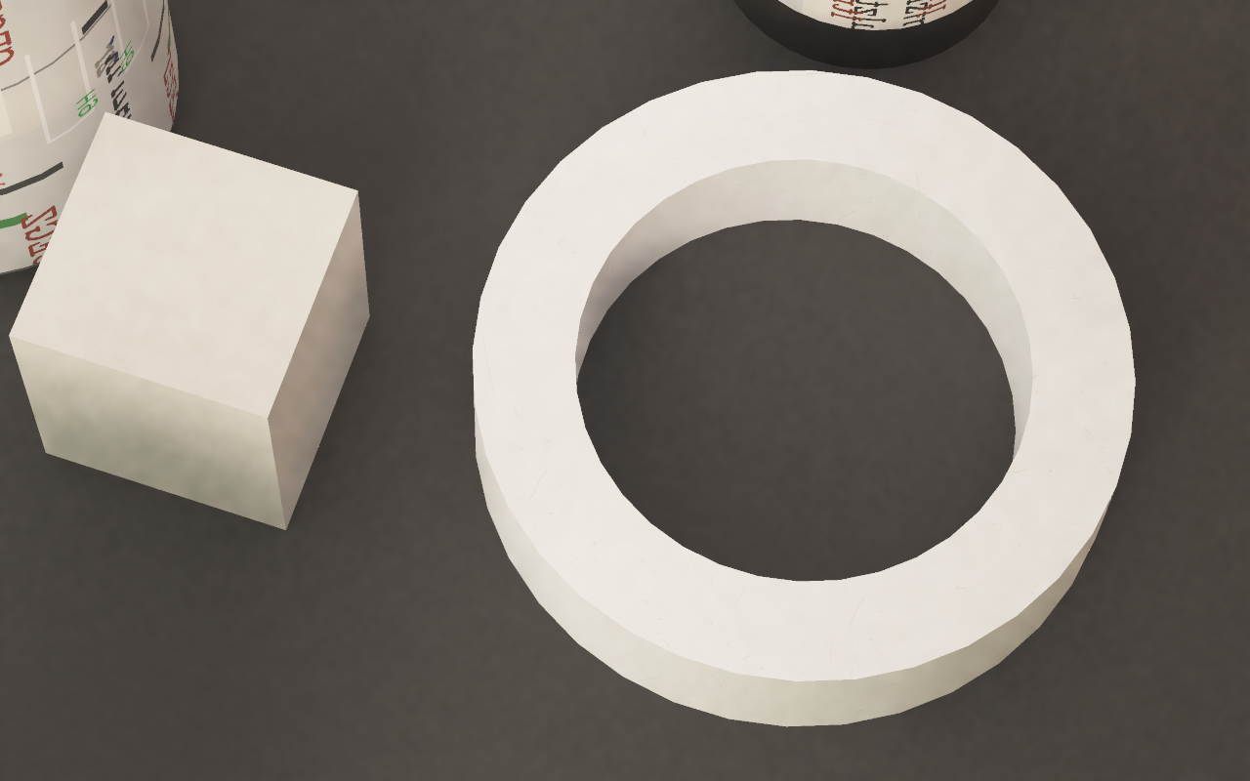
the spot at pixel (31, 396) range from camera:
24.5in.
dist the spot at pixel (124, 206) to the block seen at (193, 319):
0.9in.
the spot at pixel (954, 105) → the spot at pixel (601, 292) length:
3.1in.
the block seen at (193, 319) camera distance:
23.6in.
